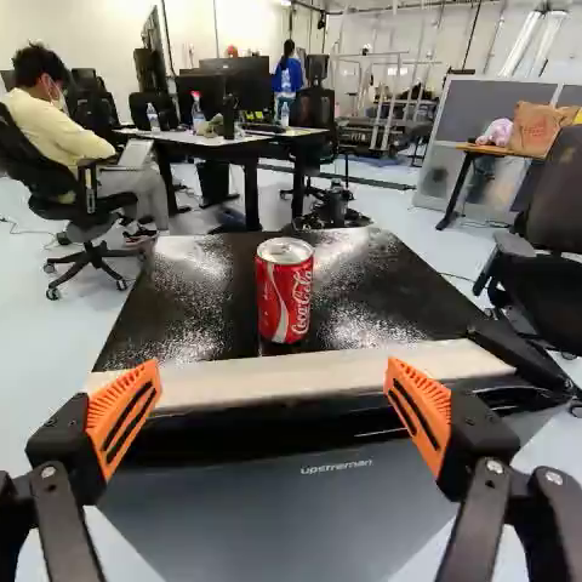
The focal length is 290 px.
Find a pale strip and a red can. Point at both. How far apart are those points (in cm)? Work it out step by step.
Pale strip: at (298, 376), depth ≈ 27.5 cm
Red can: at (284, 292), depth ≈ 27.5 cm
Offset across the image ≈ 8.1 cm
Depth offset = 27.5 - 27.5 = 0.0 cm
Total distance = √(offset across the image² + depth offset²) = √(8.1² + 0.0²) = 8.1 cm
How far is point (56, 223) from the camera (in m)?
2.804
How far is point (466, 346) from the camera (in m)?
0.319
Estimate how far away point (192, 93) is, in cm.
197.9
